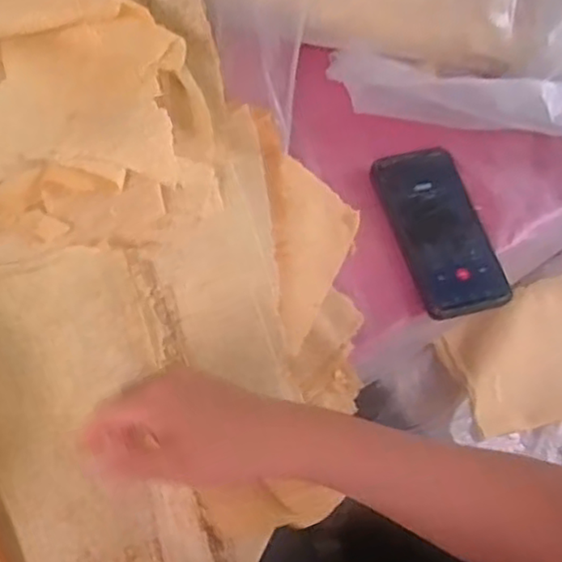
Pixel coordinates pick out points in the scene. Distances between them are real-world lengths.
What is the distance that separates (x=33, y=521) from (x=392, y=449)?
0.244 m

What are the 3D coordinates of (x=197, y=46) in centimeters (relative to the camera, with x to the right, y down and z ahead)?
(-8.8, -22.0, 65.8)

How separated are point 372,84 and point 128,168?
0.872 feet

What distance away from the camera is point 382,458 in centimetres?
36.5

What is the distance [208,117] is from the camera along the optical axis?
62.0 centimetres

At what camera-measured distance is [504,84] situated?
66.0cm

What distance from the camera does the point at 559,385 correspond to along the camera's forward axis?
0.706 m

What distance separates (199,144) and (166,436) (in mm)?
336

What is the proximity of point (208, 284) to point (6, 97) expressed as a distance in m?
0.245

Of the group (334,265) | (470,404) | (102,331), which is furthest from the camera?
(470,404)

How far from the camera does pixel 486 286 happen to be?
59.6 centimetres

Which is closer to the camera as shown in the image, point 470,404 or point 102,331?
point 102,331

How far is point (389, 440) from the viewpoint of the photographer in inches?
14.51

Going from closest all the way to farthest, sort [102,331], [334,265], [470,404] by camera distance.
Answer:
[102,331], [334,265], [470,404]

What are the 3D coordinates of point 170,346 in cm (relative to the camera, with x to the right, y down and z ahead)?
(-8.8, 5.3, 48.7)

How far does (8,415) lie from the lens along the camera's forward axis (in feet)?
1.391

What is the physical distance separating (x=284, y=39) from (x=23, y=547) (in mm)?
502

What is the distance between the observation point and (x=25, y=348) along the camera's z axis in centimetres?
45.4

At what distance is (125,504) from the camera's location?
16.33 inches

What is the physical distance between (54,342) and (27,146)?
0.177 m

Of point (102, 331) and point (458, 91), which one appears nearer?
point (102, 331)

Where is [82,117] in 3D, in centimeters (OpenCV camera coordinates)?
(-17.6, -13.9, 55.8)
